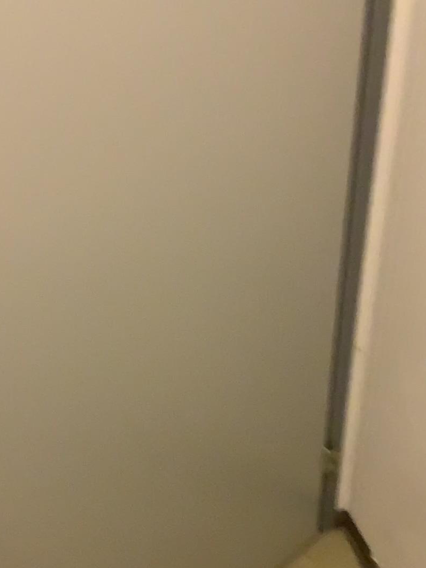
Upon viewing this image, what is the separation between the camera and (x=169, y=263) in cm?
110

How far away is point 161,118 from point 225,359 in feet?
1.41

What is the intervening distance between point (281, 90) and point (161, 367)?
397 millimetres

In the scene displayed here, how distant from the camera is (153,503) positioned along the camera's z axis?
131cm

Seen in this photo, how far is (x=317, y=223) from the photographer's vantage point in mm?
1291

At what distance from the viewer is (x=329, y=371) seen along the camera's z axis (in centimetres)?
152

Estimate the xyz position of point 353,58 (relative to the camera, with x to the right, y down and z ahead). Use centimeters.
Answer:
(19, -30, 118)

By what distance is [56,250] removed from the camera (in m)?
0.96

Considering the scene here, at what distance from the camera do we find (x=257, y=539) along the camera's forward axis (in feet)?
5.31

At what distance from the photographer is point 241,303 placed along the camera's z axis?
124 centimetres

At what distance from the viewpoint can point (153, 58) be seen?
937mm

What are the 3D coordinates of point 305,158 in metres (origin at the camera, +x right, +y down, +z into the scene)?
(0.13, -0.17, 1.20)

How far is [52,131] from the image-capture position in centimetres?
88

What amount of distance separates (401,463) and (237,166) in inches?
25.6

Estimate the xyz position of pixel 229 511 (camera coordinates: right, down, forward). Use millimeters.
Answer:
(29, 403, 1494)
